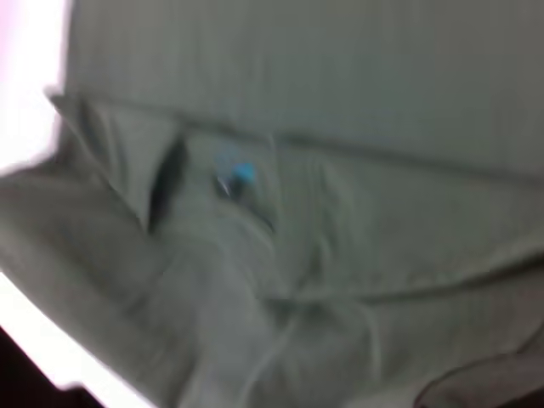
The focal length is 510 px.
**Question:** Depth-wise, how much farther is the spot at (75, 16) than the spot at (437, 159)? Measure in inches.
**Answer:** It's 10.8 in farther away.

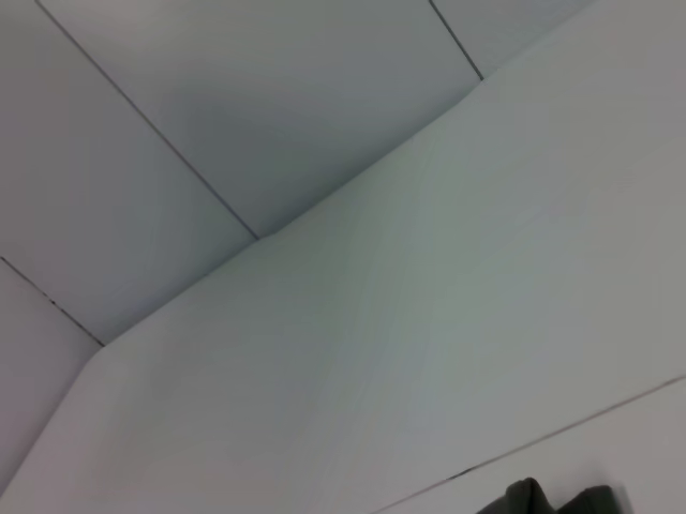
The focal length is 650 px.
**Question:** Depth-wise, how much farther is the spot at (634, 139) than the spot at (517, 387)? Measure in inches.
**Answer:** It's 4.6 in farther away.

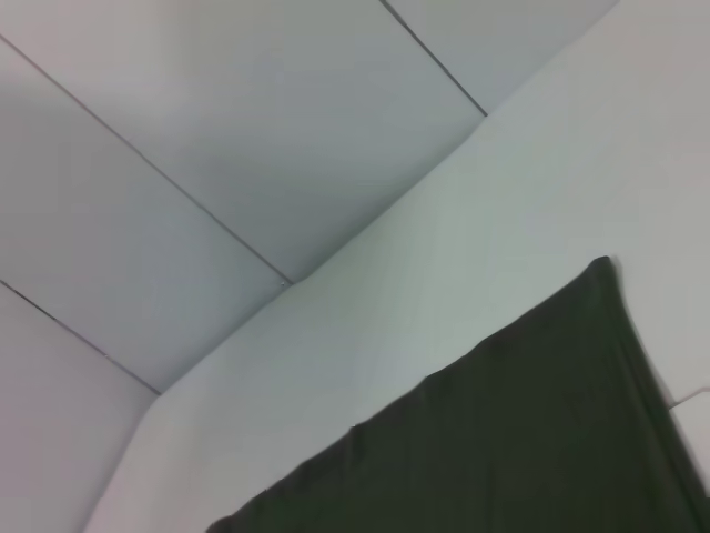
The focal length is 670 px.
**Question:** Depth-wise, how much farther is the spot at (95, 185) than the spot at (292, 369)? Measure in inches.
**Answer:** It's 8.0 in farther away.

